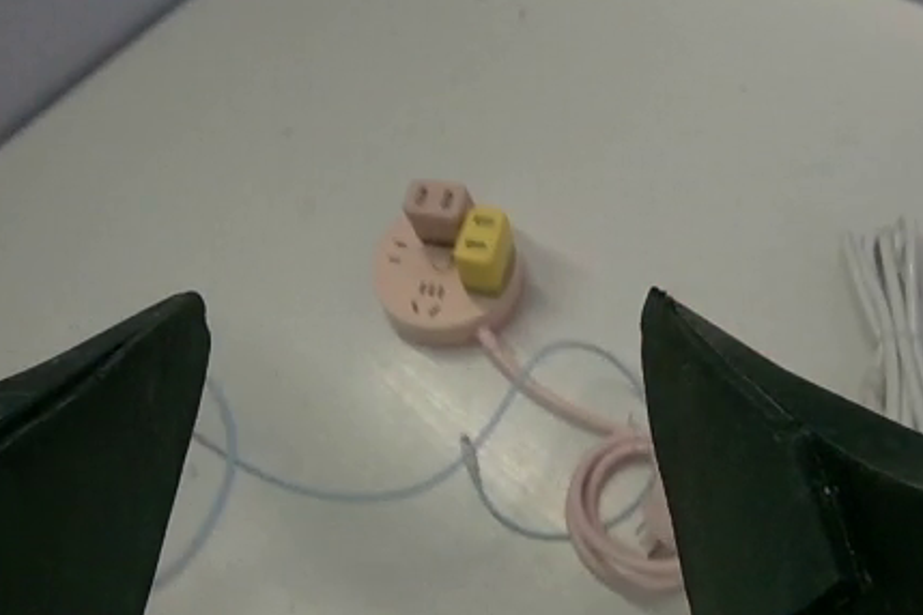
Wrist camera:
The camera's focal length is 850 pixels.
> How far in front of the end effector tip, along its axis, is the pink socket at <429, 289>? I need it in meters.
0.237
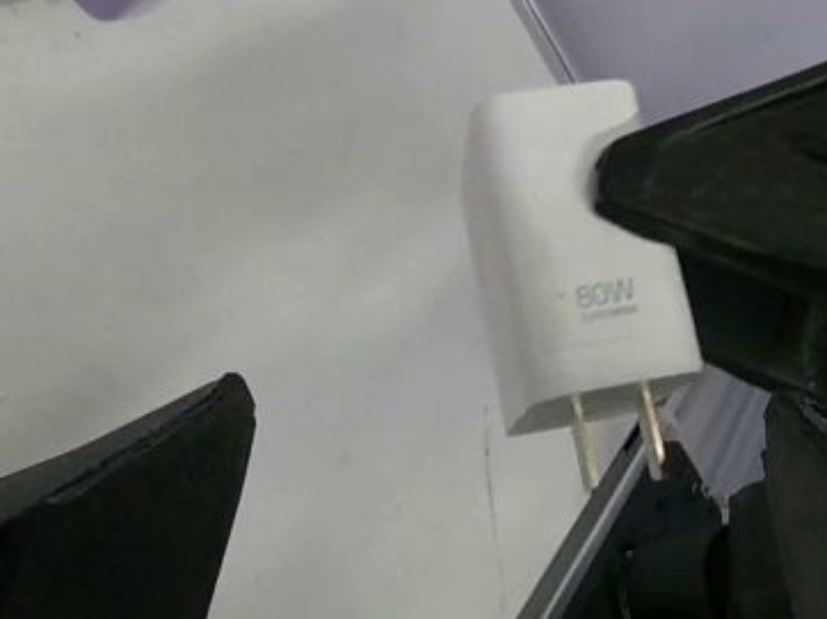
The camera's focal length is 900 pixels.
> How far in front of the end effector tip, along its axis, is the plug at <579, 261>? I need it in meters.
0.021
